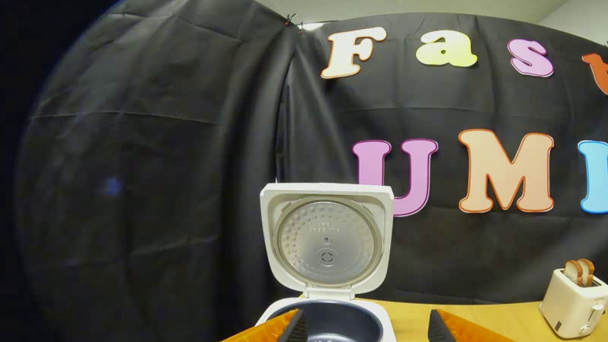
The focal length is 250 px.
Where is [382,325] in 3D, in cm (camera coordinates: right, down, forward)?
(11.2, 28.0, 30.1)

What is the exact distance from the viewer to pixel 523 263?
1.588 feet

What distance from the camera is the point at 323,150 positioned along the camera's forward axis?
0.93 m

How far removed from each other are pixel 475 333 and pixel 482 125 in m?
0.76

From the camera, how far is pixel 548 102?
47.1 centimetres

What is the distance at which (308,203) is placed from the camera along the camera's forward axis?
1.329 ft

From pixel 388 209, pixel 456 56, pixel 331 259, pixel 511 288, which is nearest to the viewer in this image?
pixel 388 209

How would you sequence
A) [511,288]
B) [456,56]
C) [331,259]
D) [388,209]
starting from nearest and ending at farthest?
1. [388,209]
2. [331,259]
3. [511,288]
4. [456,56]

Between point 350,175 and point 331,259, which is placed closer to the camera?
point 331,259

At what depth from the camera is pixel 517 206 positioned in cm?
52.2

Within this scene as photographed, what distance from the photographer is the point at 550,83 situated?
0.46 m

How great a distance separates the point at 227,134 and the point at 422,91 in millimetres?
672

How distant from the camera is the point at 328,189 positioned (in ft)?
1.27

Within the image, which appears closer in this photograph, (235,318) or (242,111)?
(235,318)

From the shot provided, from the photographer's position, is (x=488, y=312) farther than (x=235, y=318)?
No

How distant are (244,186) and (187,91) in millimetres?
413

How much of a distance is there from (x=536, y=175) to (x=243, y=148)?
3.199 ft

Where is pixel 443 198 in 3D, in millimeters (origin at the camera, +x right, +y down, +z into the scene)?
(434, 88, 668)

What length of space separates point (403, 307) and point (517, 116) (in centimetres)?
78.5

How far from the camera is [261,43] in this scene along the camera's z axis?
3.008ft

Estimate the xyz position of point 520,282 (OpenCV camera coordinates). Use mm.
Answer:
(689, 398, 475)

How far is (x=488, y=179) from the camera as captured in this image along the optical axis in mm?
584

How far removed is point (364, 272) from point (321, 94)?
0.82 meters
